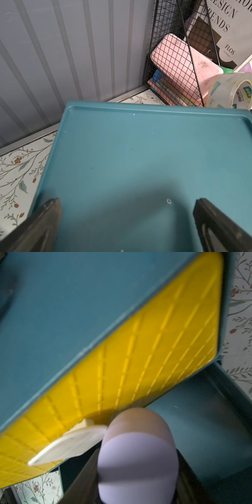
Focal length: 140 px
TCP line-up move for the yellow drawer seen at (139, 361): 0 mm to the left; 68 mm up
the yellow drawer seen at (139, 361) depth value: 56 mm
